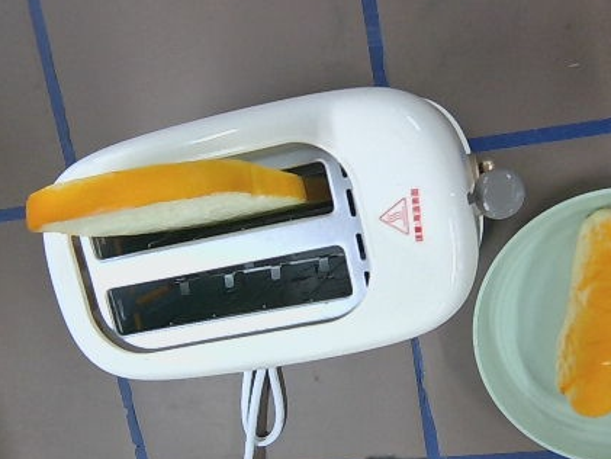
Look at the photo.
What's the distance from my viewpoint to the small round greyish knob located at 497,196 in cm? -> ~32.8 cm.
Planning a pinch grasp on the small round greyish knob located at 497,196: how wide is it in cm? -> ~2.4 cm.
